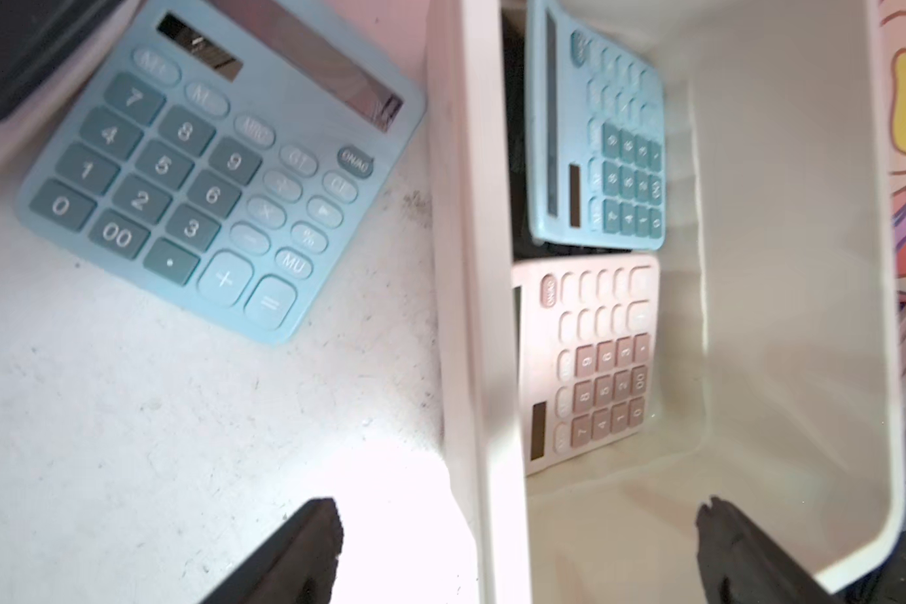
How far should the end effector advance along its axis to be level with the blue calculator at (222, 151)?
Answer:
Approximately 14cm.
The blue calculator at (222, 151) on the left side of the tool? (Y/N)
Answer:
Y.
